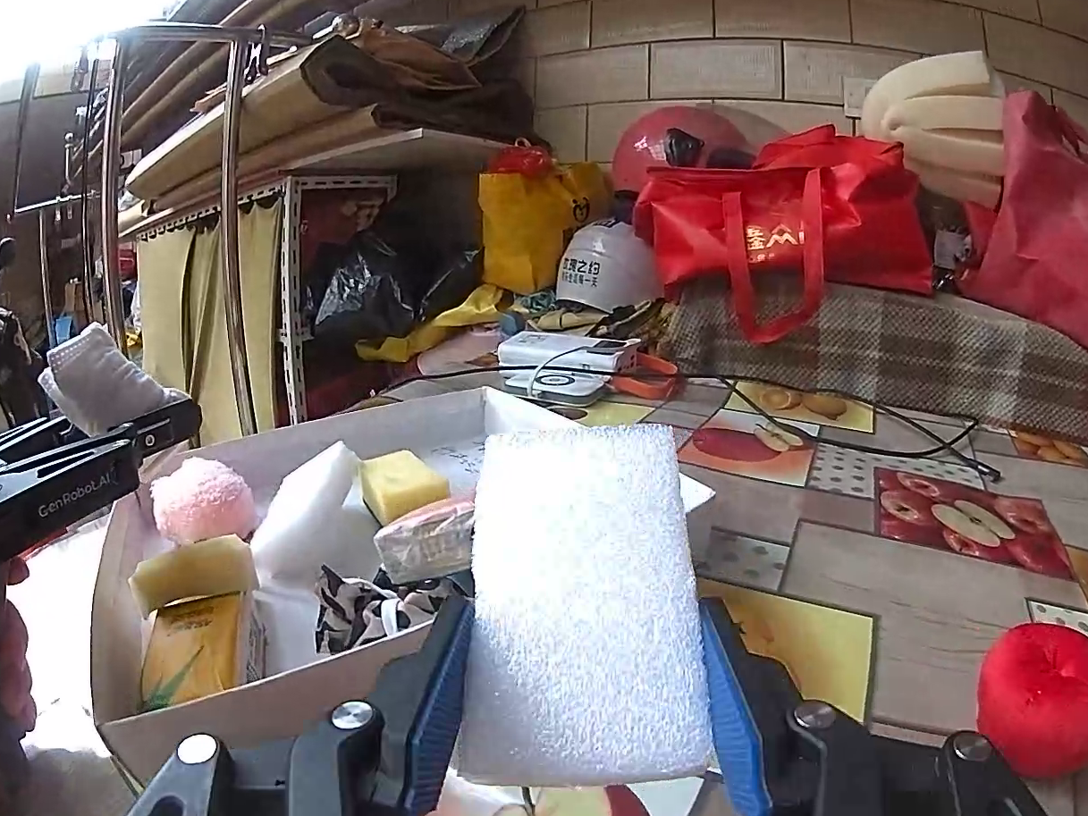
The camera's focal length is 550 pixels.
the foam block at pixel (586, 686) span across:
47 millimeters
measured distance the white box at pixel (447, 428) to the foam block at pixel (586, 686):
362 millimeters
